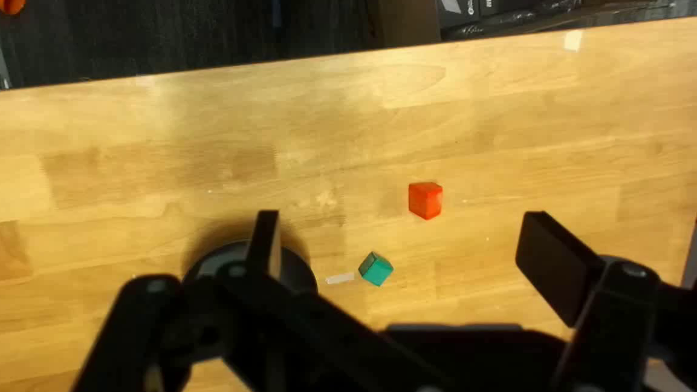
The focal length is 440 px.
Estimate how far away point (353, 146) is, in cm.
56.4
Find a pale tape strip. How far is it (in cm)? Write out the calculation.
Pixel: (340, 278)
Opposite edges: (325, 281), (354, 276)
Size in the image = √((354 − 325)² + (281 − 276)²) = 29 px
Real size ≈ 4.2 cm
Depth = focal length × real size / size in the image = 440 × 4.2 / 29 = 63.7 cm
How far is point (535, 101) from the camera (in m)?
0.584
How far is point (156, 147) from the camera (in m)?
0.530
